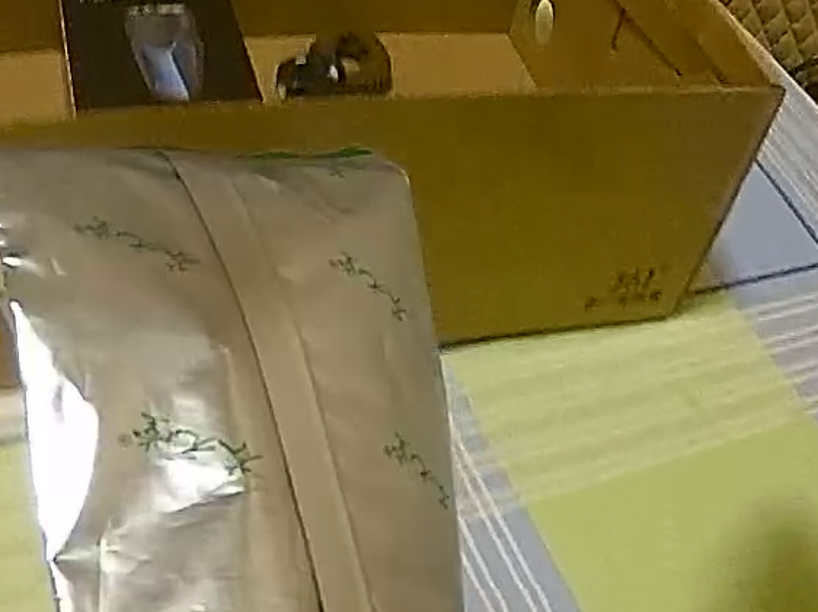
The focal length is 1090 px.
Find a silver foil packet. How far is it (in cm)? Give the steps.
Location: (236, 426)
Opposite edges: (49, 565), (452, 484)
Size in pixels = √((452 − 49)² + (565 − 484)²) = 411 px
Physical size ≈ 4.8 cm
Distance = focal length × physical size / size in pixels = 1090 × 4.8 / 411 = 12.7 cm
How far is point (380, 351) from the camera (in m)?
0.132
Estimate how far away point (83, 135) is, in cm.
29.7
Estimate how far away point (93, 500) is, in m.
0.115
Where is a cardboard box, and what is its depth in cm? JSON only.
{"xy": [577, 112], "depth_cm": 33.6}
